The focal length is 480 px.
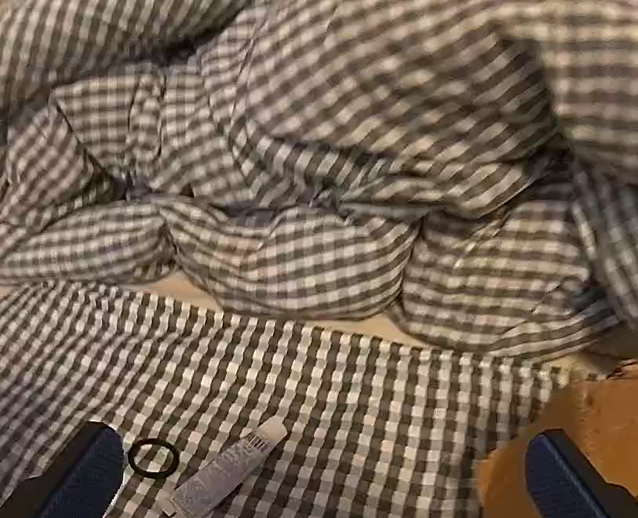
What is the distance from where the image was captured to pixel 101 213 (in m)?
0.499

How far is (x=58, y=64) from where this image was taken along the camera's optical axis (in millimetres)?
407

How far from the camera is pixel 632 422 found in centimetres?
23.9

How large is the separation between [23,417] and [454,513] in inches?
14.82

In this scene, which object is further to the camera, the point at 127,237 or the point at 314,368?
the point at 127,237

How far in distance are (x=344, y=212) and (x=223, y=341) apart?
16.7cm

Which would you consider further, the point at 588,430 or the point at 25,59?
the point at 25,59

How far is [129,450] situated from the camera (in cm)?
34.7

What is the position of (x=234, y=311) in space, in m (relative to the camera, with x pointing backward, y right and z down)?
(-0.492, -0.087, 0.054)

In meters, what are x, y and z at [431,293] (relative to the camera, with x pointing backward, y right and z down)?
(-0.441, 0.104, 0.031)

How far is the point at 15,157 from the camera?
0.459 m

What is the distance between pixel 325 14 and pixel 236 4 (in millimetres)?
152

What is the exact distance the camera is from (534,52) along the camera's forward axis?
284 millimetres

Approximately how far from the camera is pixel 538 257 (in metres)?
0.391

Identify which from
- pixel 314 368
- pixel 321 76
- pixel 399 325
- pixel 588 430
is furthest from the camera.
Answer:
pixel 399 325

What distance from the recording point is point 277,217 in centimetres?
49.0

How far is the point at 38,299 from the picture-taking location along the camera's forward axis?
1.595 feet

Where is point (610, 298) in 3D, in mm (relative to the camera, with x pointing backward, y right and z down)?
(-343, 236, 29)

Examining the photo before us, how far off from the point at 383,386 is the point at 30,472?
311 mm

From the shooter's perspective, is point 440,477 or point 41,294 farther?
point 41,294

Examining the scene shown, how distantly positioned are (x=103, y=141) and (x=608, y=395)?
1.697ft

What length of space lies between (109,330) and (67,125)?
0.226 metres

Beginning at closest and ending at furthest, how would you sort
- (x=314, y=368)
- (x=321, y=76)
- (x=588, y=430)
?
(x=588, y=430) < (x=321, y=76) < (x=314, y=368)
